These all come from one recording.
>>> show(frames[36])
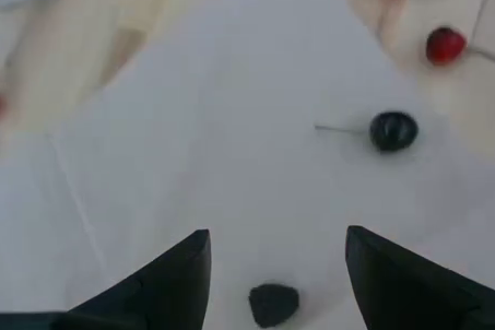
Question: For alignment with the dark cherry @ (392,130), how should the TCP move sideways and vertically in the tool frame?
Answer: Move the gripper 3 in right and 1 in up.

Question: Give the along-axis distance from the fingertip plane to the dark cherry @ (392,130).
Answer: 4 in or so.

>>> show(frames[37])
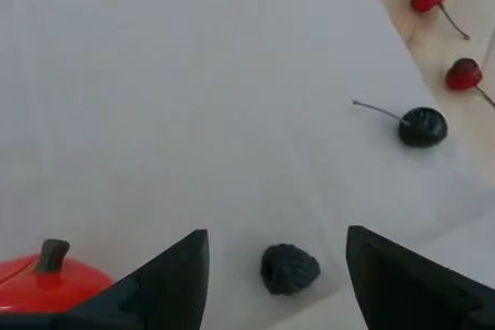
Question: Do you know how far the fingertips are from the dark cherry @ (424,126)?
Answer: About 5 in straight-line.

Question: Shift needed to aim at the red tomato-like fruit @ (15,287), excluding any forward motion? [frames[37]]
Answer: Move 3 in left and 1 in down to align with the red tomato-like fruit @ (15,287).

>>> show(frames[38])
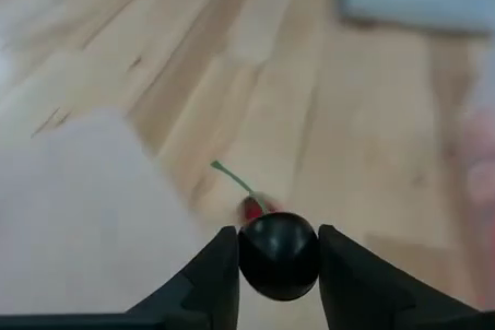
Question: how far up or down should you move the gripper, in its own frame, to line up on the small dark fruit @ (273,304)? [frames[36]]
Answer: Just 3 in down.

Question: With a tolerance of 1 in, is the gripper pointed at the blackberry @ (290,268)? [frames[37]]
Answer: No

